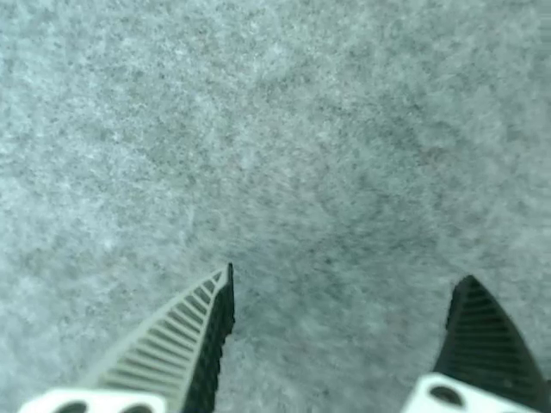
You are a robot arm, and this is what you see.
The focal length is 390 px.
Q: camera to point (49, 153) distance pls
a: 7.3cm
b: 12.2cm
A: b
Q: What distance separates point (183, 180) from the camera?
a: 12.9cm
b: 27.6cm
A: a
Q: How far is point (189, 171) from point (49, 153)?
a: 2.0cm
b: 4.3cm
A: b
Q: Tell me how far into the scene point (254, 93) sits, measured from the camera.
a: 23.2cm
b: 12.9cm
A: b
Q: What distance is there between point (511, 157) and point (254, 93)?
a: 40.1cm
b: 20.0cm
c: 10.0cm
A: c
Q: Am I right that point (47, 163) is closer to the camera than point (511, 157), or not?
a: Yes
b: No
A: a
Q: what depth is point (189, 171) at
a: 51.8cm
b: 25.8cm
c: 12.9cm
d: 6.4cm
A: c
